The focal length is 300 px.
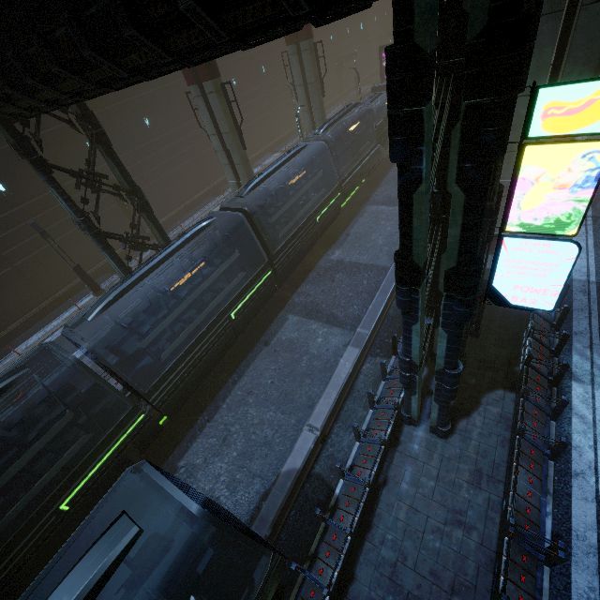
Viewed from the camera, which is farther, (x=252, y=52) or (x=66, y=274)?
(x=252, y=52)

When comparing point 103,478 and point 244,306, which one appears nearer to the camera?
point 103,478

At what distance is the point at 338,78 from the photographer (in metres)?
48.5

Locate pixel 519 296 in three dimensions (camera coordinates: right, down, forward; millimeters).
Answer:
(3544, -53, 4836)

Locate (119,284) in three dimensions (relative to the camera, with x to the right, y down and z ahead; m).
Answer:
(-6.34, -0.54, 10.53)

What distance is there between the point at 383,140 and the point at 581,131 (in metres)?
24.5

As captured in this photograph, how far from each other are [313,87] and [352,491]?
87.7ft

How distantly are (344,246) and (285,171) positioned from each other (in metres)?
5.94

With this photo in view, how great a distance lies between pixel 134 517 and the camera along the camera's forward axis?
35.5 ft

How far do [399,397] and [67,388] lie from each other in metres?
11.1

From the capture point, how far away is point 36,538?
868 cm

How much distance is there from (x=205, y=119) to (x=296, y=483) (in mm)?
19218

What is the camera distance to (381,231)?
65.8 feet

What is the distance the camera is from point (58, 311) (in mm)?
20641

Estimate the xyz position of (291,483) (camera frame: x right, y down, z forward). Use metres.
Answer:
(-0.29, 5.91, 9.68)

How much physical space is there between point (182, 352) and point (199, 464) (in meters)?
4.36

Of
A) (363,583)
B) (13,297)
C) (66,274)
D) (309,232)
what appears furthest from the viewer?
(66,274)

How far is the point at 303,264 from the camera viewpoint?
1945cm

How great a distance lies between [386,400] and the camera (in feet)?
32.8

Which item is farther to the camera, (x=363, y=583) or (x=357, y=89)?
(x=357, y=89)

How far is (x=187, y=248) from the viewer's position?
2273cm

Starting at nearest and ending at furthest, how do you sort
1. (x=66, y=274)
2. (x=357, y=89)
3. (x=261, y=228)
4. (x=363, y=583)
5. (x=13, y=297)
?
(x=363, y=583)
(x=261, y=228)
(x=13, y=297)
(x=66, y=274)
(x=357, y=89)

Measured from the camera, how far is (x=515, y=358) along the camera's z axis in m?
10.5
